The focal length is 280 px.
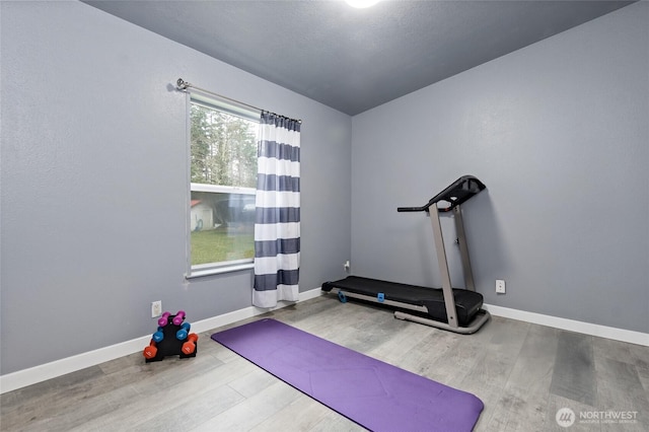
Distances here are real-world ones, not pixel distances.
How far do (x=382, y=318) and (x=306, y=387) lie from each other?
1339 millimetres

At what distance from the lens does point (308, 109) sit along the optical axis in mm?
3447

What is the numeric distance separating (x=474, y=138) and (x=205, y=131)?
8.91ft

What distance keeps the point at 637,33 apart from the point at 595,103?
51 centimetres

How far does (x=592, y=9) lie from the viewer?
83.4 inches

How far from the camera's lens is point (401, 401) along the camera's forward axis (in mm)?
1493

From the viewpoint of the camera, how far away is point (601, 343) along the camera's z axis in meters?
2.12

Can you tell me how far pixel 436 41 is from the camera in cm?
238

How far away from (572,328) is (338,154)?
9.92 ft

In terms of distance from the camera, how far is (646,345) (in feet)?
6.75

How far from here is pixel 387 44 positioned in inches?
94.7

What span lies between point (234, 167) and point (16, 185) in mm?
1531

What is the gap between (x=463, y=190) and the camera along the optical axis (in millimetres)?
2518

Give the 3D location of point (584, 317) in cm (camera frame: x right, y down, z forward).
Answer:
(218, 85, 231)

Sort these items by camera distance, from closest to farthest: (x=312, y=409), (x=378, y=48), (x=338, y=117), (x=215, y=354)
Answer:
1. (x=312, y=409)
2. (x=215, y=354)
3. (x=378, y=48)
4. (x=338, y=117)

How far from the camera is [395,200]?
3.53 metres

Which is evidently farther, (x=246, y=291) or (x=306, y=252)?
(x=306, y=252)

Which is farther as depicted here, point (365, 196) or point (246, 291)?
point (365, 196)

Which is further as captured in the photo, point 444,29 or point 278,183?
point 278,183

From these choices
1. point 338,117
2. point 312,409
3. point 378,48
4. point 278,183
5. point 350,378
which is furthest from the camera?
point 338,117

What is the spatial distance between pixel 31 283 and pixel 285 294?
6.44 feet

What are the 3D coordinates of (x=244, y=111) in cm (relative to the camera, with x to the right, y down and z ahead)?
(-81, -107, 281)

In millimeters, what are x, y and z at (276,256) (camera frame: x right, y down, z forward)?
(-504, 419, 2889)
